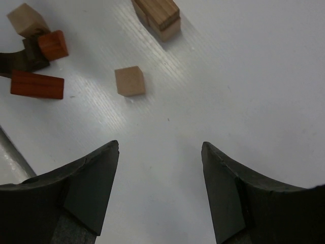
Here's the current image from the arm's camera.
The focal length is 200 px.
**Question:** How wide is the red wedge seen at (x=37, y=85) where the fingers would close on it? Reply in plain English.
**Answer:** Probably around 0.030 meters.

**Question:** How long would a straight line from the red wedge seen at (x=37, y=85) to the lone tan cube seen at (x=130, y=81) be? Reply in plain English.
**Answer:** Best guess: 0.124 meters.

